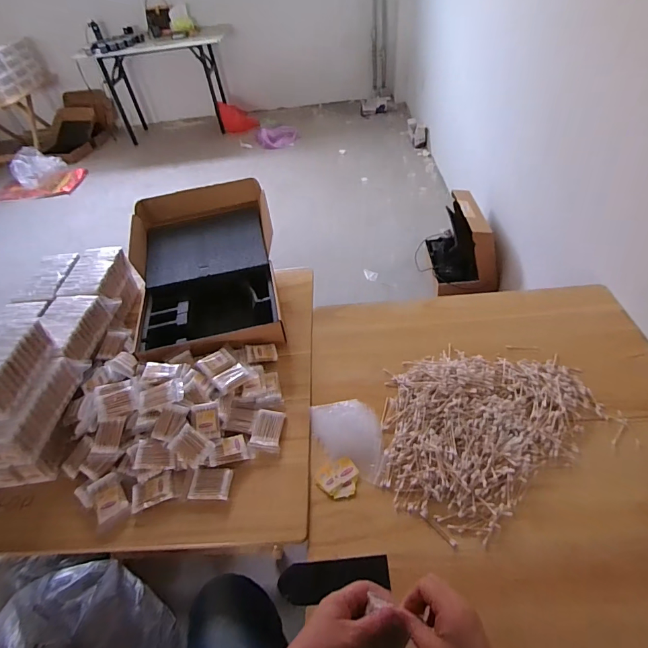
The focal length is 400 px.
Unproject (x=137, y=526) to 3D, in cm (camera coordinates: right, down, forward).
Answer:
(-35.4, 38.4, 75.0)

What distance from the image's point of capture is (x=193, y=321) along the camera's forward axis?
3.743 feet

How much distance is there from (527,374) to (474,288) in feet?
3.319

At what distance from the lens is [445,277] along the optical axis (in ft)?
6.423

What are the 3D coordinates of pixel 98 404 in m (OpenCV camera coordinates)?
(-0.478, 0.170, 0.839)

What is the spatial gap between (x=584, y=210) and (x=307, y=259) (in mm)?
1248

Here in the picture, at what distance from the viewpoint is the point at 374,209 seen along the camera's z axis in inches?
106.53

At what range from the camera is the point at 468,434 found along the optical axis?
2.594 feet

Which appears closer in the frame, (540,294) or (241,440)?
(241,440)

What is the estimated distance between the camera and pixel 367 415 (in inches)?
33.22

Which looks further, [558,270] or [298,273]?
[558,270]

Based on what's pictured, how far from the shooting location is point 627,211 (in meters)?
1.100

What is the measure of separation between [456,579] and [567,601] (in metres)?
0.164

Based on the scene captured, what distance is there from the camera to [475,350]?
3.316ft

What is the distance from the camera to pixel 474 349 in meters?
1.014

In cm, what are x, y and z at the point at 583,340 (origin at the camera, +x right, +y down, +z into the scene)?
(65.2, 4.1, 99.4)

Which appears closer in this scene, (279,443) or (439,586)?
(439,586)

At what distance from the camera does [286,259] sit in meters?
2.092

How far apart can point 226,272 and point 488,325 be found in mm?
743

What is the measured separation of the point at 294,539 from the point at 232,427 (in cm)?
25.2

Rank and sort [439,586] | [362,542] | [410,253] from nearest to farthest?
[439,586] → [362,542] → [410,253]

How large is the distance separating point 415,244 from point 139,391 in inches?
69.50

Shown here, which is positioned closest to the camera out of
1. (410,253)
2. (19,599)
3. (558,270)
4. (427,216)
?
(19,599)
